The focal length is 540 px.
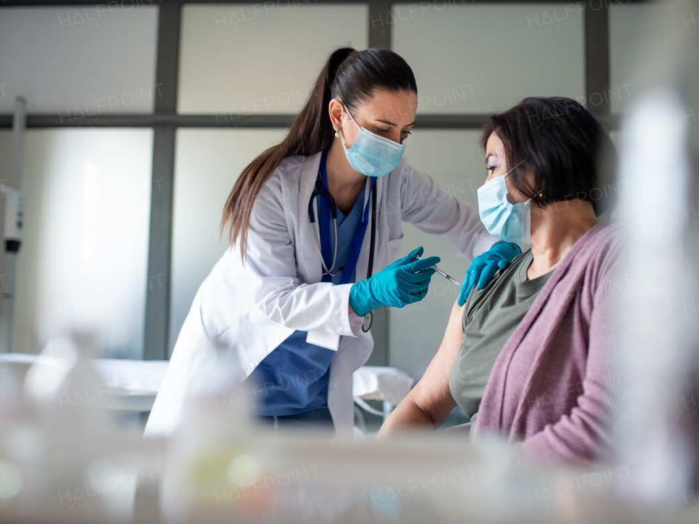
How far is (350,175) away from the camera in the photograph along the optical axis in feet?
4.86

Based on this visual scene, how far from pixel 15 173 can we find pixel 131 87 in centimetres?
84

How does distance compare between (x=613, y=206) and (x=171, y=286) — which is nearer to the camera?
(x=613, y=206)

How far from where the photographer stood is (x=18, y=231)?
123 inches

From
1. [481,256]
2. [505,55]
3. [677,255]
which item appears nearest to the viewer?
[677,255]

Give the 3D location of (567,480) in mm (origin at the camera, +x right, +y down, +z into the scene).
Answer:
(248, 248, 611)

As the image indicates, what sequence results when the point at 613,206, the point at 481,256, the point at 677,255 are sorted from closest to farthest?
the point at 677,255 < the point at 613,206 < the point at 481,256

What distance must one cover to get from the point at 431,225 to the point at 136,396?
4.81ft

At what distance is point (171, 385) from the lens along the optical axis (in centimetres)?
136

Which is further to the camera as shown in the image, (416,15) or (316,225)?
(416,15)

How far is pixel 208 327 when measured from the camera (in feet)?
4.71

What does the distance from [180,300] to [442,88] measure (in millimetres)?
1996

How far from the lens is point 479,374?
1.01 m

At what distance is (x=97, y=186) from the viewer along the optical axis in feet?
11.2

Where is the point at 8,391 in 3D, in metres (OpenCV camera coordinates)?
(-0.45, 0.17, 0.73)

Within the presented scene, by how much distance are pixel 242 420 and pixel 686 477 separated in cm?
47

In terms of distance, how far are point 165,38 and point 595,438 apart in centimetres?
345

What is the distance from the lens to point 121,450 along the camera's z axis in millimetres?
716

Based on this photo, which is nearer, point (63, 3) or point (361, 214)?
point (361, 214)

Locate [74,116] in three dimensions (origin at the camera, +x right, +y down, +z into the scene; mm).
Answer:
(-1713, -907, 3454)

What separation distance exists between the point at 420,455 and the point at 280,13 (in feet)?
10.6

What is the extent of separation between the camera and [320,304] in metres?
1.25

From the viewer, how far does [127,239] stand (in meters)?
3.36
